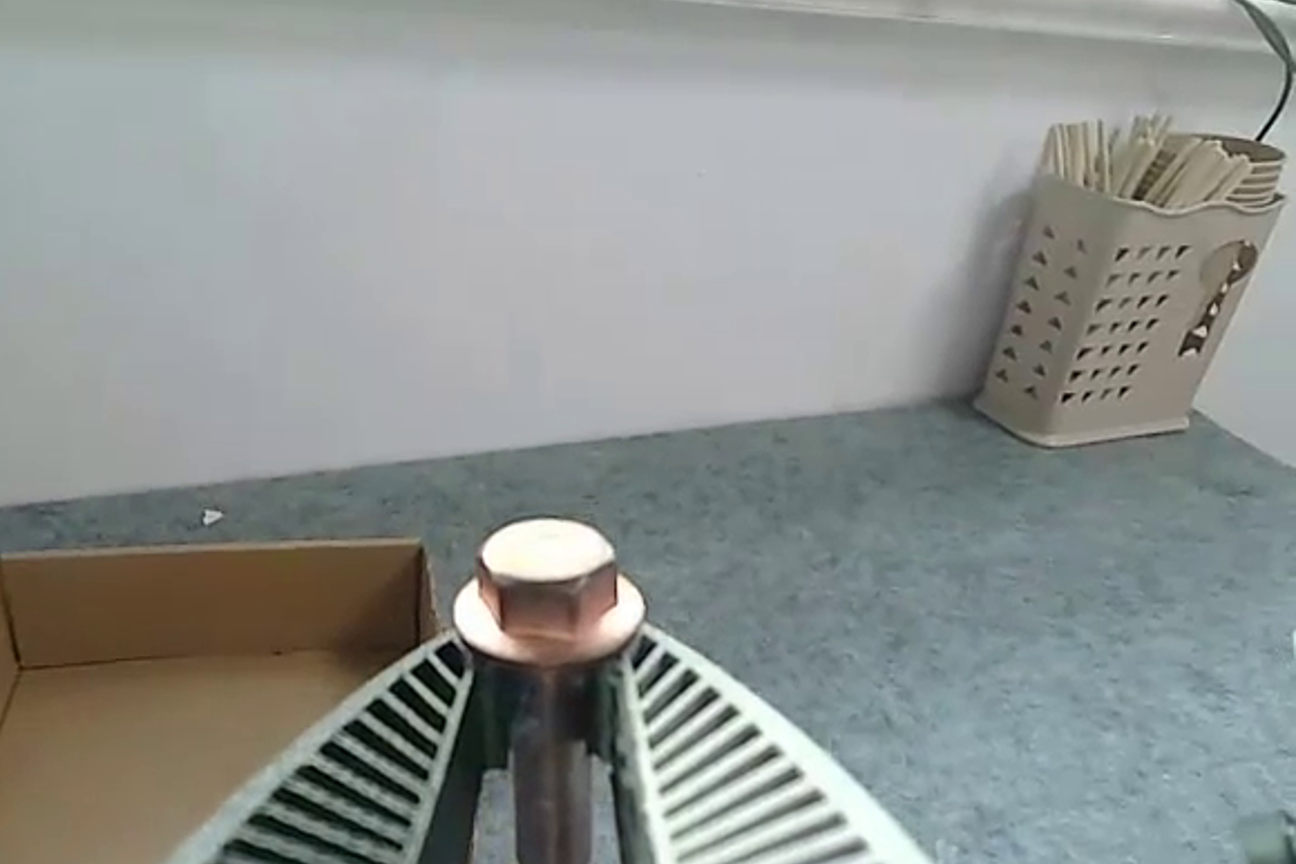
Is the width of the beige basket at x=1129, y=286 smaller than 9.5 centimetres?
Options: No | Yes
No
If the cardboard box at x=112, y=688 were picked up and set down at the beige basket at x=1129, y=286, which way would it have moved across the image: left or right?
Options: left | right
right
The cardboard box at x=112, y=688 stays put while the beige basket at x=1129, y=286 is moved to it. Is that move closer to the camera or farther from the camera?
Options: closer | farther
closer
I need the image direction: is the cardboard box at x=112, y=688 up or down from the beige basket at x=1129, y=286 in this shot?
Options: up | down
down
